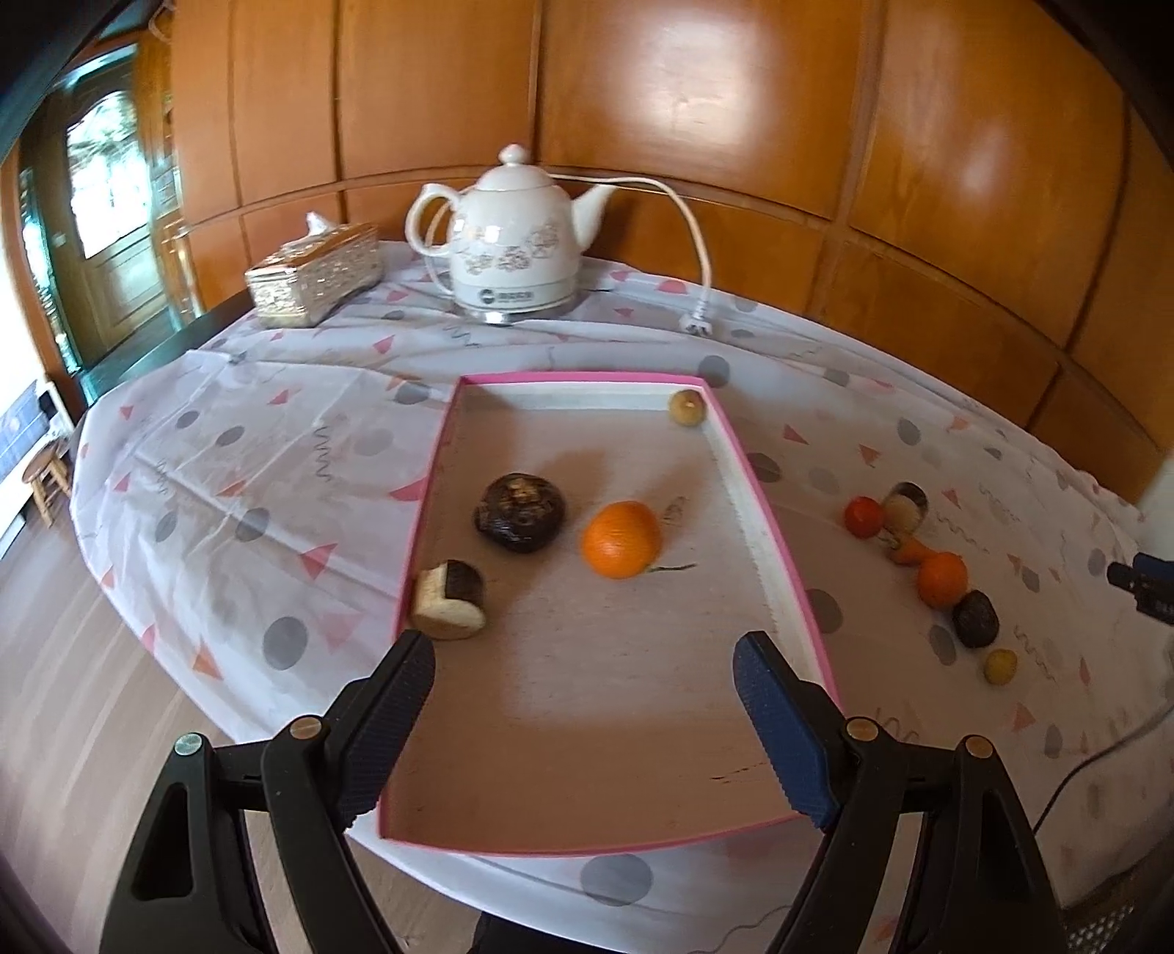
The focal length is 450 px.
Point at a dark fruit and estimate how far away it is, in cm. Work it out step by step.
Location: (519, 511)
Opposite edges: (484, 493), (558, 530)
Apparent span = √((558 − 484)² + (530 − 493)²) = 83 px
Real span ≈ 4.5 cm
Depth = focal length × real span / apparent span = 450 × 4.5 / 83 = 24.4 cm
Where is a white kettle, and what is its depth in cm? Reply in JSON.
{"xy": [515, 243], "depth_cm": 38.6}
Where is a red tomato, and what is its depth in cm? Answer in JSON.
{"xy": [862, 514], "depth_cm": 26.4}
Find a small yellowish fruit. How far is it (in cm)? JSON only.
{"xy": [687, 405], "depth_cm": 31.6}
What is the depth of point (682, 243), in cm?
47.3
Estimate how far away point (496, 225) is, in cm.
37.7
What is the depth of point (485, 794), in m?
0.156
